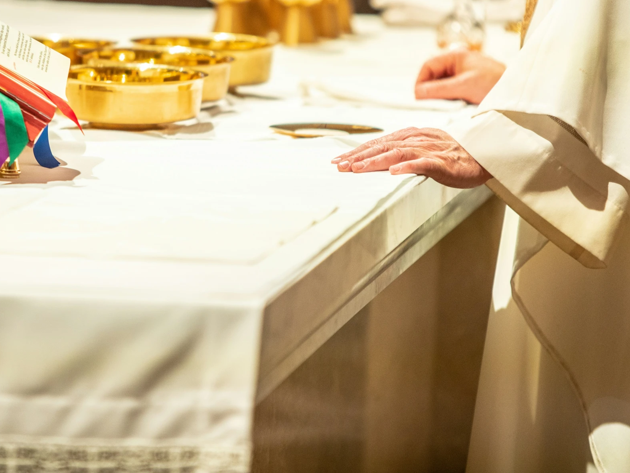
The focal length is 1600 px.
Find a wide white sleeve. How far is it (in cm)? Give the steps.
Location: (551, 180)
Endpoints: (472, 118), (616, 235)
Span in the image = sqrt((616 - 472)**2 + (235 - 118)**2) = 186 px
Physical span ~ 19.3 cm
Distance = focal length * physical span / span in the image = 1600 * 19.3 / 186 = 166.0 cm
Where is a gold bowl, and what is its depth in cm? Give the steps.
Location: (174, 59)
Endpoints: (84, 54), (228, 74)
Span in the image = sqrt((228 - 84)**2 + (74 - 54)**2) = 145 px
Physical span ~ 19.4 cm
Distance = focal length * physical span / span in the image = 1600 * 19.4 / 145 = 214.1 cm
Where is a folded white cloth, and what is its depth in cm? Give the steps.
Location: (437, 6)
Endpoints: (370, 2), (524, 6)
Span in the image = sqrt((524 - 370)**2 + (6 - 2)**2) = 154 px
Physical span ~ 29.8 cm
Distance = focal length * physical span / span in the image = 1600 * 29.8 / 154 = 309.6 cm
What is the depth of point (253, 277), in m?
1.36
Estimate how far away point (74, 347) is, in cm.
132.2
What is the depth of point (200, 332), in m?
1.31
